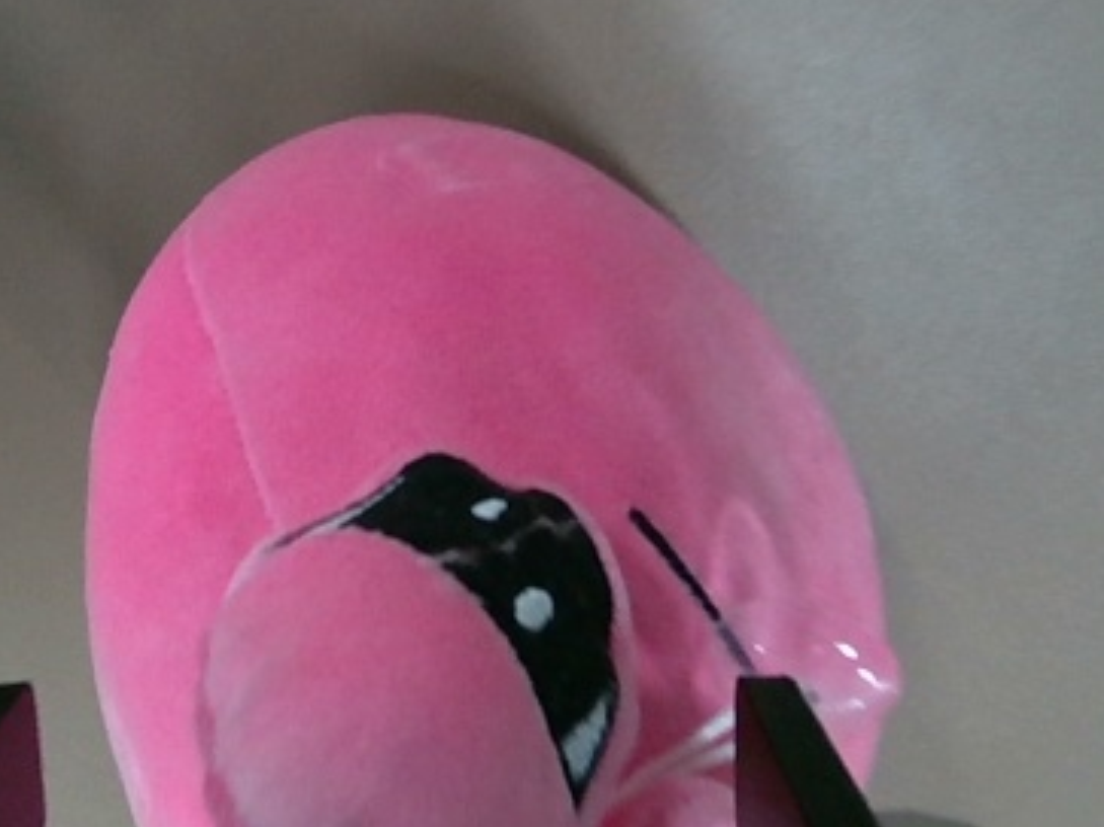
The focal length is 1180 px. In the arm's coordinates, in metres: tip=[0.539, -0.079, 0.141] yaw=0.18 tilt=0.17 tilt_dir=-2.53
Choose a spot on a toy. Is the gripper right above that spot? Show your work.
Toy: pixel (469, 481)
Where the gripper would land: (418, 627)
Gap right in the image ~ 0.006 m
Gap up in the image ~ 0.015 m
Image right, in the arm's axes = (cos(yaw), sin(yaw)) = (cos(0.18), sin(0.18)) = (0.984, 0.179)
Image up, in the arm's axes = (-sin(yaw), cos(yaw)) = (-0.179, 0.984)
Move = gap right * image right + gap up * image up = 0.006 * (0.984, 0.179) + 0.015 * (-0.179, 0.984) = (0.003, 0.016) m
Target = tip + move = (0.539, -0.079) + (0.003, 0.016) = (0.542, -0.063) m
Distance to move = sqrt(0.003**2 + 0.016**2) = 0.016 m
Lined up (within 0.02 m)? 0.016 < 0.02, so yes
